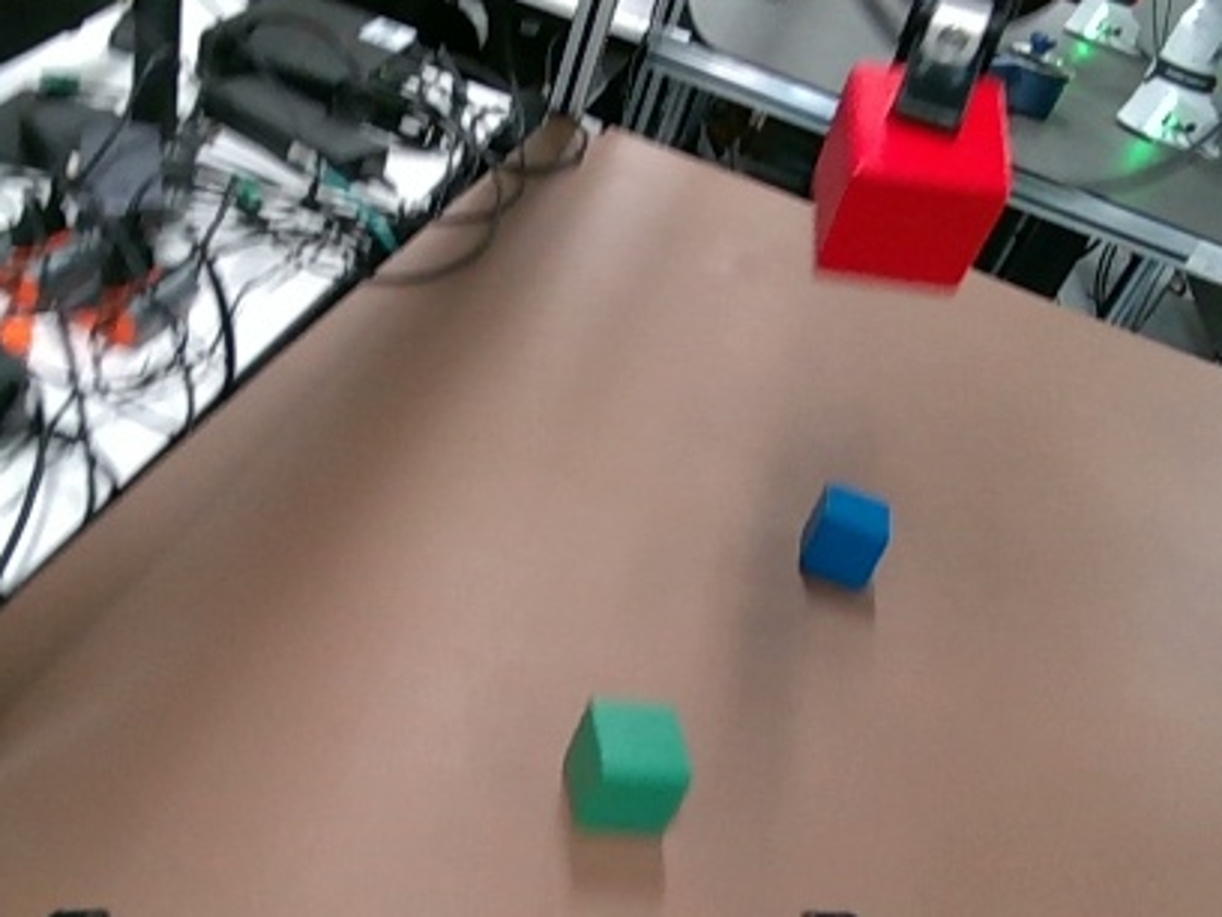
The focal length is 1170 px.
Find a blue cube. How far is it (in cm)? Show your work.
Pixel: (846, 537)
Edges: (825, 582), (867, 492)
Apparent size = √((867 - 825)² + (582 - 492)²) = 99 px
Real size ≈ 7.3 cm
Depth = focal length × real size / apparent size = 1170 × 7.3 / 99 = 86.3 cm
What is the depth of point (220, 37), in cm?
124.5
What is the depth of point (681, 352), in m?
1.086
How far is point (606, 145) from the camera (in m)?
1.497
